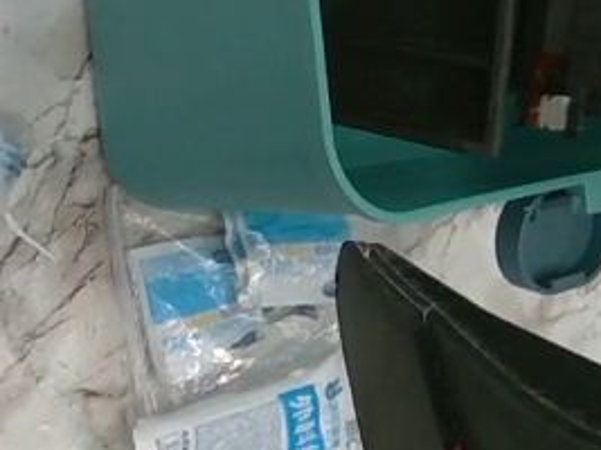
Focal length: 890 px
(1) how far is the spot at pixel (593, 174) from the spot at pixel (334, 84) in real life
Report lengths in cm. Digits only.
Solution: 8
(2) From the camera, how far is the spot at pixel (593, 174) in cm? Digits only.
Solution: 27
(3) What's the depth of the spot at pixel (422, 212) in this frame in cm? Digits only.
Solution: 22
